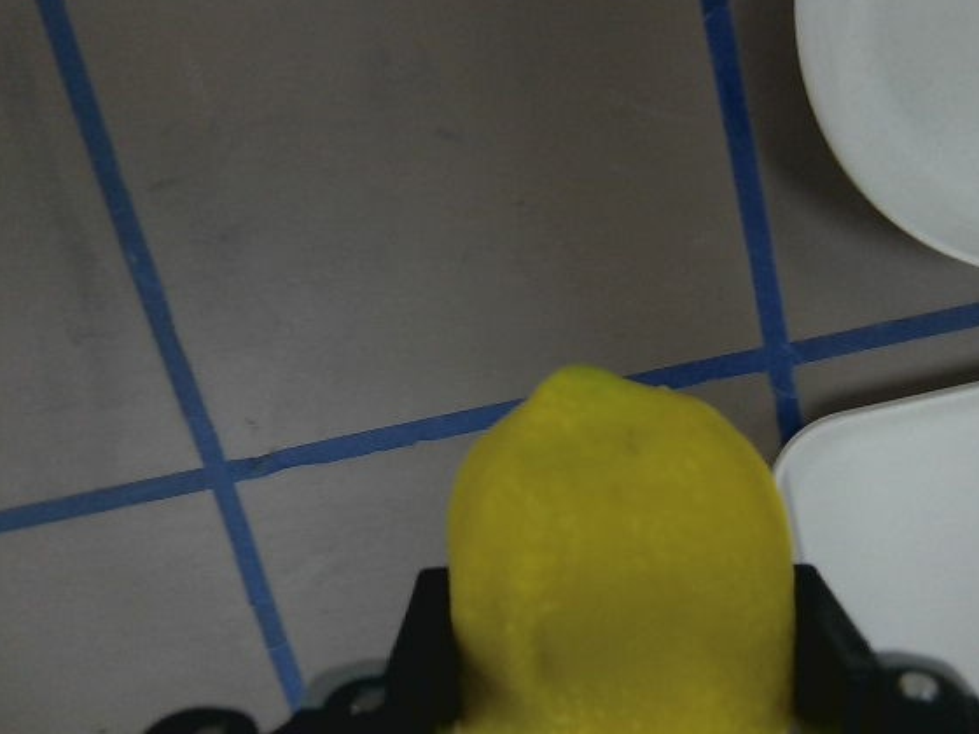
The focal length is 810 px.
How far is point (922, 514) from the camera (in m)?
0.346
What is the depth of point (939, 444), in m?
0.338
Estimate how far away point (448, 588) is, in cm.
14.4
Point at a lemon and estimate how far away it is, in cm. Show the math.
Position in the image: (619, 532)
Opposite edges: (450, 550), (789, 550)
Size in pixels = 789 - 450 = 339 px
Physical size: about 6.2 cm
Depth = focal length * physical size / size in pixels = 810 * 6.2 / 339 = 14.8 cm
